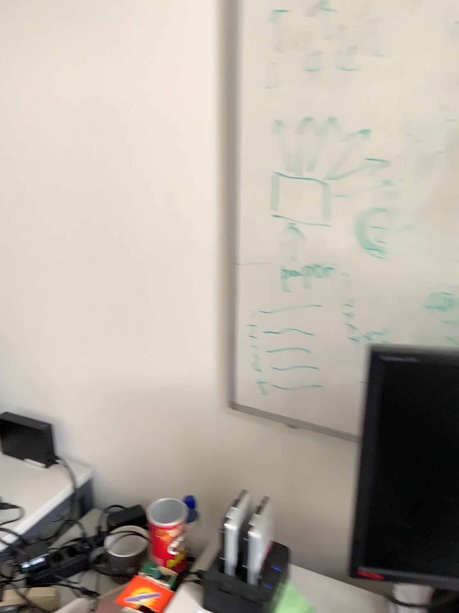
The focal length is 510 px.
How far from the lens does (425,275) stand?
0.86m

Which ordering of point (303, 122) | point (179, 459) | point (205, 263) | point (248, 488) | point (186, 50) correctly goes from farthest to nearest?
1. point (179, 459)
2. point (248, 488)
3. point (205, 263)
4. point (186, 50)
5. point (303, 122)

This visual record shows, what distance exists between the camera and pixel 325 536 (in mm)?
1107

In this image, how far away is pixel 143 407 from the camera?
49.9 inches

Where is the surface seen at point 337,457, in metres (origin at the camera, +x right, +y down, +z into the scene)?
(0.22, 0.32, 1.04)

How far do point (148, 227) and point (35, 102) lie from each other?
399mm

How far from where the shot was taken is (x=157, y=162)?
106 cm

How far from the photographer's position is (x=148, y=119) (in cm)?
104

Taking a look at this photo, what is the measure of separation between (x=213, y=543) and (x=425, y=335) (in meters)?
0.67

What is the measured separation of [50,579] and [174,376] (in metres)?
0.53

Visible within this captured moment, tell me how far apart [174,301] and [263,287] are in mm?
232

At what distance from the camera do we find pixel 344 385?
98cm

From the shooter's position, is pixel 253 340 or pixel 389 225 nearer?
pixel 389 225

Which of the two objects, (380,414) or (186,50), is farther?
(186,50)

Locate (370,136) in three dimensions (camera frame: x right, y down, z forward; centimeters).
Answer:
(23, -27, 83)

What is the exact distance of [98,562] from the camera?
45.9 inches

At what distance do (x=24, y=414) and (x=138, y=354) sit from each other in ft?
1.70

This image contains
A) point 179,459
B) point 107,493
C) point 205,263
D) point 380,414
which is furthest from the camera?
point 107,493

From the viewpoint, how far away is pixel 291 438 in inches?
42.9

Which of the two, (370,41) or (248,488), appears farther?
(248,488)

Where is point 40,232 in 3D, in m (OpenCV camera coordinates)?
(-0.47, -0.17, 1.27)

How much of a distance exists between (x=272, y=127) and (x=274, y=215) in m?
0.16

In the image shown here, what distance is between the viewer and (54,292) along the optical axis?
130 centimetres
